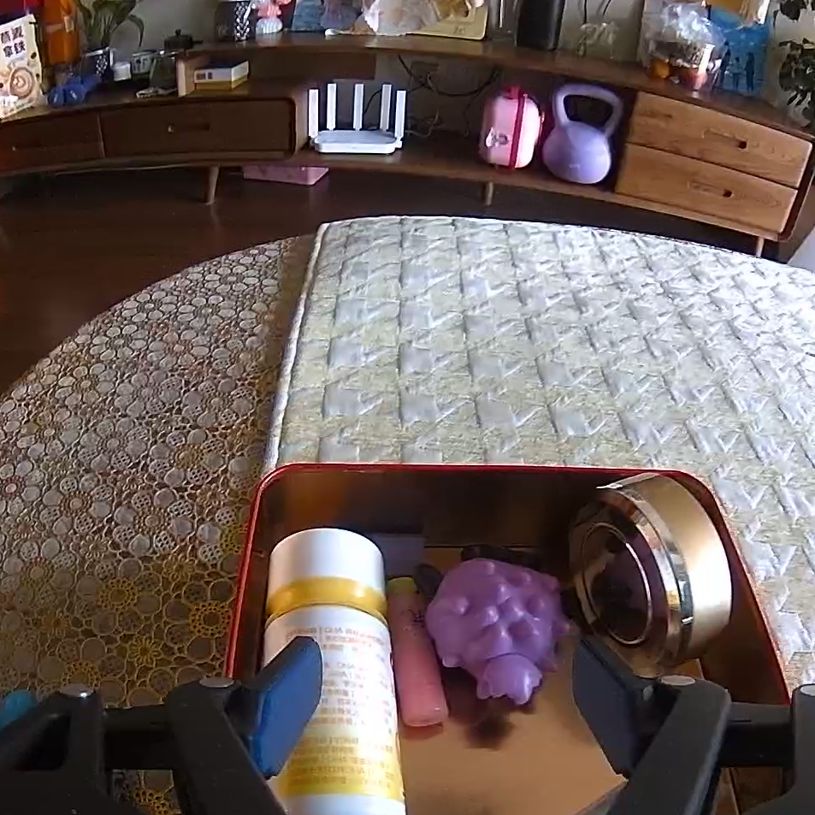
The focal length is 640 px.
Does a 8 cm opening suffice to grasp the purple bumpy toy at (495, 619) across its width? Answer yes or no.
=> yes
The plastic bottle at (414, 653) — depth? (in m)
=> 0.231 m
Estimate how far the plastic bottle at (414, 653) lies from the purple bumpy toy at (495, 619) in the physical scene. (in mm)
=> 37 mm
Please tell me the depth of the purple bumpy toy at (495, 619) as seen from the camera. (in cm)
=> 21.4 cm
